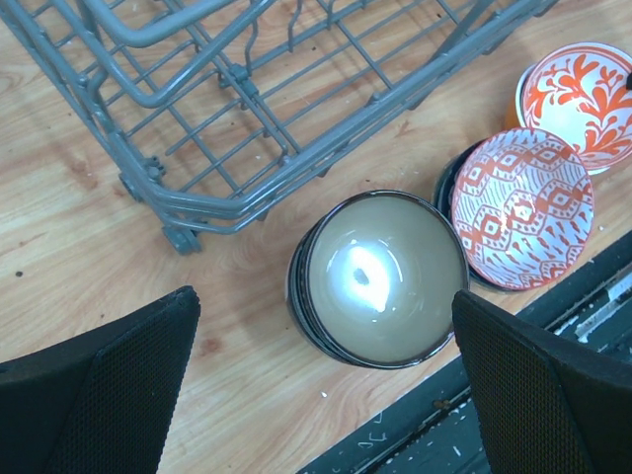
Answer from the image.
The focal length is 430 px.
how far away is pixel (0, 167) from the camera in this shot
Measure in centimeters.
32.7 cm
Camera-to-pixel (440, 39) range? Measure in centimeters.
44.3 cm
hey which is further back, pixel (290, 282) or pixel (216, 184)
pixel (216, 184)
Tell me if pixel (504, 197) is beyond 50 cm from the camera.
no
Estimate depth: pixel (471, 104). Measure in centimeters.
43.4 cm
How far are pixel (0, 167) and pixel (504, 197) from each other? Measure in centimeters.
39.9 cm
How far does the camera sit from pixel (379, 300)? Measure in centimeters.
31.1 cm
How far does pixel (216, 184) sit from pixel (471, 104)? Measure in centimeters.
27.0 cm
